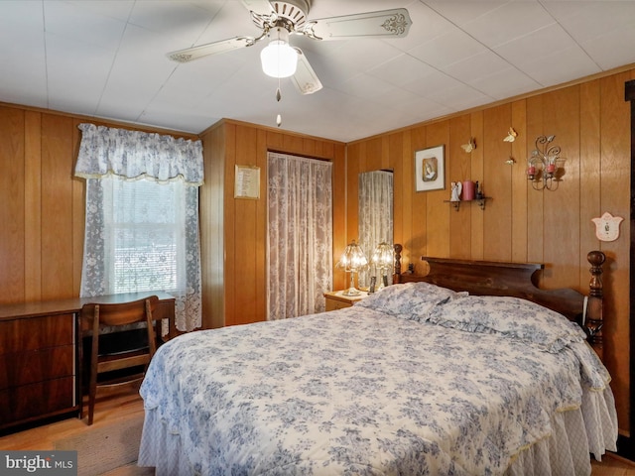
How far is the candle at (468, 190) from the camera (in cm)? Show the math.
Edges: (468, 180), (468, 201)
Physical size: about 16.9 cm
Apparent size = 201 - 180 = 21 px
Focal length: about 350 px
Distance from the camera = focal length * physical size / apparent size = 350 * 16.9 / 21 = 281.7 cm
